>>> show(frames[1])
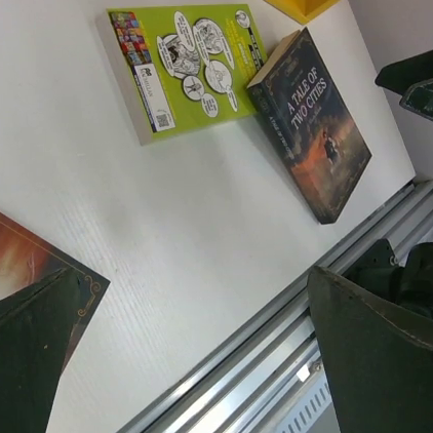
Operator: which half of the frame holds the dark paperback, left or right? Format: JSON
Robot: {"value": "right"}
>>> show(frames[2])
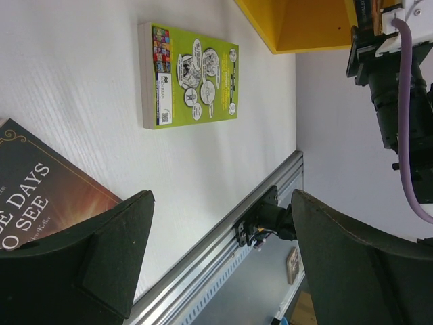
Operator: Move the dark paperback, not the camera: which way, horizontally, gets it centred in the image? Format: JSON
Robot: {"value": "right"}
